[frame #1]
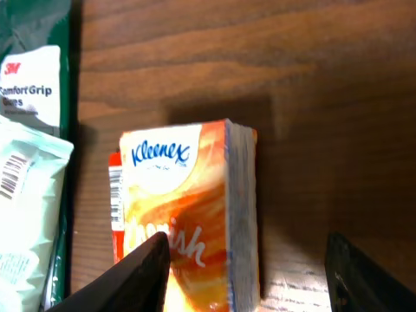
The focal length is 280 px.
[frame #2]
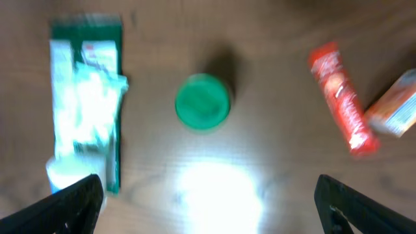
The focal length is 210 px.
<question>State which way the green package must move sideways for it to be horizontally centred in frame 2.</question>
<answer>right</answer>
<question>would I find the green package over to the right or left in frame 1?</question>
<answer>left</answer>
